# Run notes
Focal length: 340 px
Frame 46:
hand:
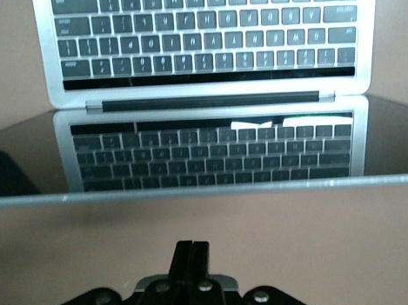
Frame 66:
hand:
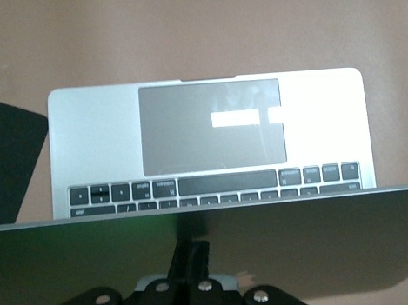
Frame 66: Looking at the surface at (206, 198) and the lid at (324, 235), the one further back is the surface at (206, 198).
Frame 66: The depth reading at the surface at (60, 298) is 22.6cm.
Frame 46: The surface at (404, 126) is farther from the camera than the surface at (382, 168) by 5.2cm.
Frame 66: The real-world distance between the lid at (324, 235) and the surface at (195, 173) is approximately 15.6cm.
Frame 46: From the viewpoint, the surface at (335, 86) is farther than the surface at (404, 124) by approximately 7.5cm.
